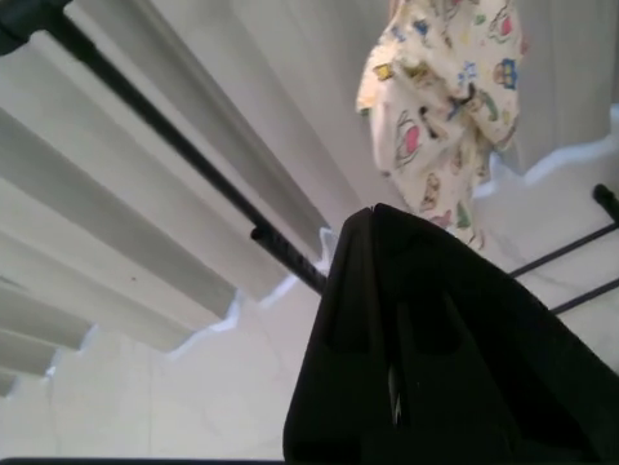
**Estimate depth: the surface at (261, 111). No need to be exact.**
roughly 104 cm

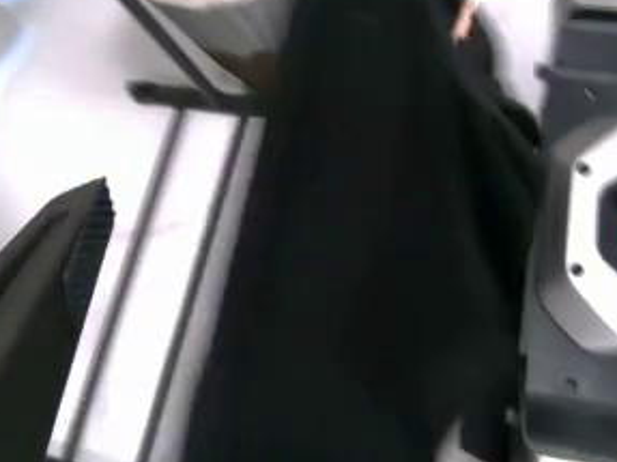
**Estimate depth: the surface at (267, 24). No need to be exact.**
roughly 107 cm

